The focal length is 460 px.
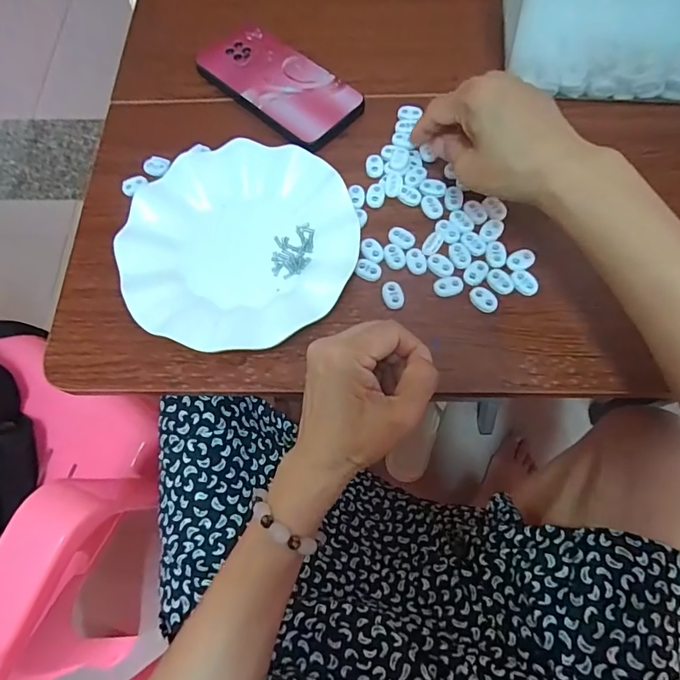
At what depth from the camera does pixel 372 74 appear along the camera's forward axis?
0.449m

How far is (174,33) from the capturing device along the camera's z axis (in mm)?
464

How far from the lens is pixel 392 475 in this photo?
0.806 m

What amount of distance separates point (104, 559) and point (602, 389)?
32.67 inches

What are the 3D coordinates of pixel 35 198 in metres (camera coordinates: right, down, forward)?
(-0.745, -0.346, 1.127)

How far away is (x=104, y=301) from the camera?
0.381m

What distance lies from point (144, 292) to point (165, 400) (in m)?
0.142

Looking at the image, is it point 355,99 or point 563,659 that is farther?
point 355,99

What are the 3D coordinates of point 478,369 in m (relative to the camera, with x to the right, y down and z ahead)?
(0.105, 0.022, 0.347)

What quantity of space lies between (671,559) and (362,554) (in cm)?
27.6

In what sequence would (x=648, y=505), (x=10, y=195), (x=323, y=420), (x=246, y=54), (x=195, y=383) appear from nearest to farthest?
(x=323, y=420) < (x=195, y=383) < (x=648, y=505) < (x=246, y=54) < (x=10, y=195)

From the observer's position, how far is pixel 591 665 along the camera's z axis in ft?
1.167

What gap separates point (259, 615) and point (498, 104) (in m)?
0.358

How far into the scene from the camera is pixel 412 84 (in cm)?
44.3

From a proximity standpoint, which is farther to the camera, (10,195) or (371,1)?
(10,195)

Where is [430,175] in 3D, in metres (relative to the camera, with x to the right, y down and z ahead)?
(0.080, -0.146, 0.408)

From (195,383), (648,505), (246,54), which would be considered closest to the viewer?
(195,383)

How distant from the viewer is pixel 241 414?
473 mm

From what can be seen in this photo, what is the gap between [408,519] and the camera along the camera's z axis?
0.531m

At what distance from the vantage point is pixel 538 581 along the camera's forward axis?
0.402 meters

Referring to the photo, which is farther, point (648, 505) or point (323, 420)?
point (648, 505)

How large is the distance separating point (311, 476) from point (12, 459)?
0.442m

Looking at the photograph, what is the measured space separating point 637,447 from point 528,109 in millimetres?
296
